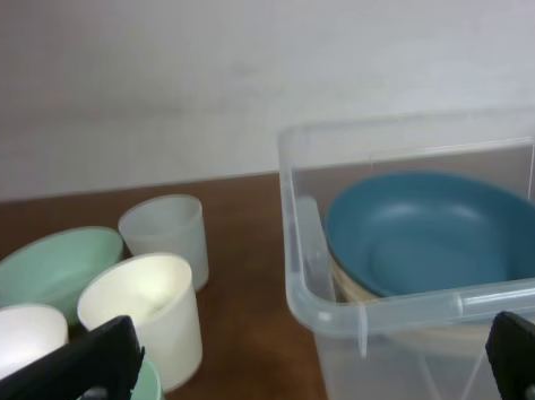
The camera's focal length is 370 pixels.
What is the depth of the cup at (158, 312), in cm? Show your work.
Actual size ≈ 9.2 cm
Edges: (107, 271), (200, 346)
Apparent size = √((200 − 107)² + (346 − 271)²) = 119 px
Distance from the camera = focal length × actual size ÷ apparent size = 370 × 9.2 ÷ 119 = 28.6 cm
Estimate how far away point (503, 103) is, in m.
0.61
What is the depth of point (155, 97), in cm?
54.7
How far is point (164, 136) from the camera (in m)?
0.57
